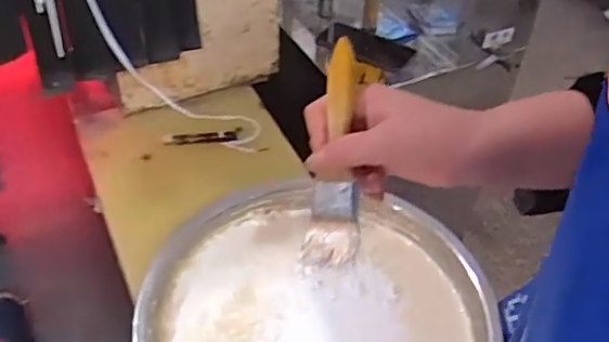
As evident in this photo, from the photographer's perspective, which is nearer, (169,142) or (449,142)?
(449,142)

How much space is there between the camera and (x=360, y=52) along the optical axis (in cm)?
111.0

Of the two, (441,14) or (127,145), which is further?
(441,14)

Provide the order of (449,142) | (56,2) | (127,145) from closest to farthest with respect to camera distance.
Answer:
(449,142) → (56,2) → (127,145)

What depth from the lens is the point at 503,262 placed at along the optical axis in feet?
5.491

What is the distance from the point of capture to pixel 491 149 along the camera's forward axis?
0.420 meters

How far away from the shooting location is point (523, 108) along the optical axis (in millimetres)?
433

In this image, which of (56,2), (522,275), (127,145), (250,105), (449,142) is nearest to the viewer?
(449,142)

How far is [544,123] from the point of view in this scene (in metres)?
0.424

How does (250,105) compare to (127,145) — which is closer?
(127,145)

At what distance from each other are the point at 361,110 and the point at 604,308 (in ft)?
0.860

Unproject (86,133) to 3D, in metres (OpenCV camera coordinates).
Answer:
(-0.318, -0.054, 0.916)

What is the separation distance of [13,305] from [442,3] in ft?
3.099

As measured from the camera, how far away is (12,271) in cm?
78.5

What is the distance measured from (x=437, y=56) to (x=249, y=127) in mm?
433

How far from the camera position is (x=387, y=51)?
3.724 ft

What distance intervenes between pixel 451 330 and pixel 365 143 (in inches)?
11.71

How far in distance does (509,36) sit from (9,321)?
0.927 metres

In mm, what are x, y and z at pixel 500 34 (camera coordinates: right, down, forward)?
(352, -247, 1133)

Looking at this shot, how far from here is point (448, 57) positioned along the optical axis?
1.142m

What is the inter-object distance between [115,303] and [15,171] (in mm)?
279

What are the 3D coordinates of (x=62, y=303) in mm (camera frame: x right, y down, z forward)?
(-295, 161, 766)

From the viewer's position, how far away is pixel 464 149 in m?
0.419
